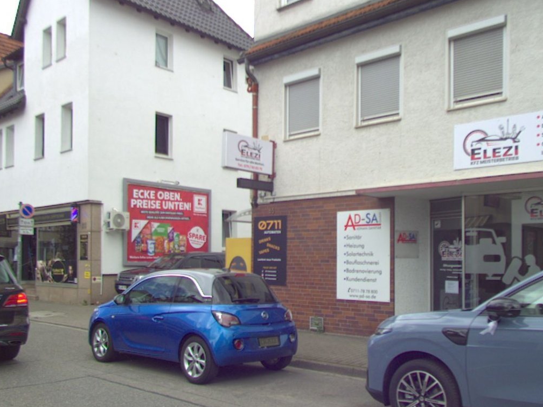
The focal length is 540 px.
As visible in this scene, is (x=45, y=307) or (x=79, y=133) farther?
(x=79, y=133)

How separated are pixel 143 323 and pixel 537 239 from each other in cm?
1296

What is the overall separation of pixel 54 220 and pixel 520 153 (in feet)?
50.3

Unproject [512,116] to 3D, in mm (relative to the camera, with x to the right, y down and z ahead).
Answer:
(3839, -1342, 8647)

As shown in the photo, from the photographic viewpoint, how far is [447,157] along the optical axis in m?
9.25

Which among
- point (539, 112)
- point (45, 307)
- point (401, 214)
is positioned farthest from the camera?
point (401, 214)

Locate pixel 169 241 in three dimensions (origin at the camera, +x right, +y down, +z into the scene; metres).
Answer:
(-3.59, 1.33, 19.09)

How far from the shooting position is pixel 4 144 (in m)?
21.5

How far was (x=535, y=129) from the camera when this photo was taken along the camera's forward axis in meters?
8.34

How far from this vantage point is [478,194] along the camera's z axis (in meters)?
9.44

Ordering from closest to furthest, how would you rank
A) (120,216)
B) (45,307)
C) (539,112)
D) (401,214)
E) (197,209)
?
1. (45,307)
2. (539,112)
3. (401,214)
4. (120,216)
5. (197,209)

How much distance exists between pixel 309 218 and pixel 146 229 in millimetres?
8832

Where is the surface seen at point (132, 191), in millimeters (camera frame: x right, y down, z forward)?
(-4635, -357, 18103)

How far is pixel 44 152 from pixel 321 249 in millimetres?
12550

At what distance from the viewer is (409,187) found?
29.7ft

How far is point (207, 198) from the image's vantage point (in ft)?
67.5

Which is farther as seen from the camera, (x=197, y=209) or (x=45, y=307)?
(x=197, y=209)

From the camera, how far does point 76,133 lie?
1770cm

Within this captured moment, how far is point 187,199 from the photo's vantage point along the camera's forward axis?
779 inches

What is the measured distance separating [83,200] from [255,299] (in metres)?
11.7

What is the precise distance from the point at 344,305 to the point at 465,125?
3935 mm

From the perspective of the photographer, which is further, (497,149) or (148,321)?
(497,149)

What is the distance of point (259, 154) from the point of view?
1158 cm
